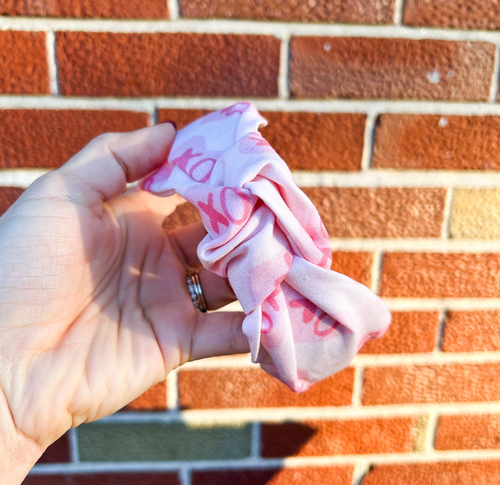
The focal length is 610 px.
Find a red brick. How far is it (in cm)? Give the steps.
Position in the image: (167, 65)
Opposite edges: (58, 60), (277, 66)
Size in pixels = sqrt((277 - 58)^2 + (66 - 60)^2) = 219 px
Actual size: about 19.3 cm
Distance from the camera = focal length * actual size / size in pixels = 610 * 19.3 / 219 = 53.8 cm
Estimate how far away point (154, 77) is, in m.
0.541
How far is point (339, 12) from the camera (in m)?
0.534
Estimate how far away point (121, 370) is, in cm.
51.6
